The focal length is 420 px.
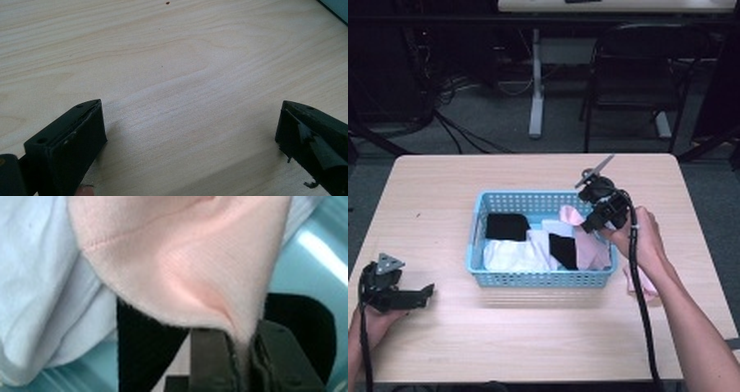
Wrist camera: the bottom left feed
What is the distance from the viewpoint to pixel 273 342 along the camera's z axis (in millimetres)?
93

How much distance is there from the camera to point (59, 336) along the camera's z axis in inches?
8.28

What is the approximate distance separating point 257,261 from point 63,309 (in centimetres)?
12.7

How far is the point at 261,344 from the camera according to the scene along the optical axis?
0.096 m

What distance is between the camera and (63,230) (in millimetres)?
195

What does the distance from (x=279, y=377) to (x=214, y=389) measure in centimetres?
1.2

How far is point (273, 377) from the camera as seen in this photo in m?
0.080

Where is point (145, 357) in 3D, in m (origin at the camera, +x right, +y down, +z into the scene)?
(-0.013, 0.030, 0.197)

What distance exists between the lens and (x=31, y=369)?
19.6 cm

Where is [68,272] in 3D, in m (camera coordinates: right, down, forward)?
(-0.048, -0.010, 0.201)

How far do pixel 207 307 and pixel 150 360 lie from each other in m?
0.096

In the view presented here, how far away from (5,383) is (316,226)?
0.577 ft

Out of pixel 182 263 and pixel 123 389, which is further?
pixel 123 389

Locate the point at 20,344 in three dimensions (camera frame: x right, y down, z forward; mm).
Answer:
(-68, 23, 190)

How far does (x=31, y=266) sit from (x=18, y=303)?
0.018 meters

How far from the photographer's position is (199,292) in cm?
10.6

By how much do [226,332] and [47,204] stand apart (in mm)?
133

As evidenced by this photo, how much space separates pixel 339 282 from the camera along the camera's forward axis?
22.3cm

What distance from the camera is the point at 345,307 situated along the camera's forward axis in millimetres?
221
